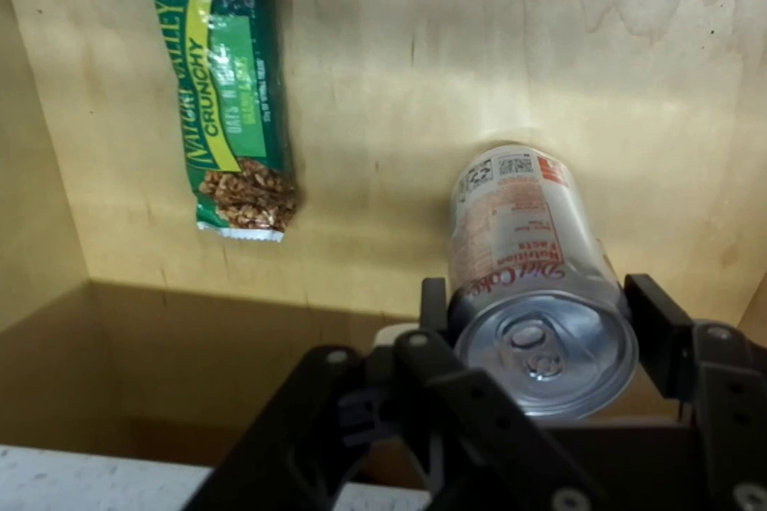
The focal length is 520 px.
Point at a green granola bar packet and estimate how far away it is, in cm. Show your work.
Position in the image: (231, 107)
Edge pixels: (180, 125), (285, 112)
Apparent span = sqrt((285 - 180)**2 + (125 - 112)**2) = 106 px
Actual span ~ 3.8 cm
Distance = focal length * actual span / apparent span = 520 * 3.8 / 106 = 18.6 cm
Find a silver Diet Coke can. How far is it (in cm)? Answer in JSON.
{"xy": [515, 213], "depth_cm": 17.1}
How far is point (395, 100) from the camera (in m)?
0.214
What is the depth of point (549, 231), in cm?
16.1
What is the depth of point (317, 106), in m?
0.214
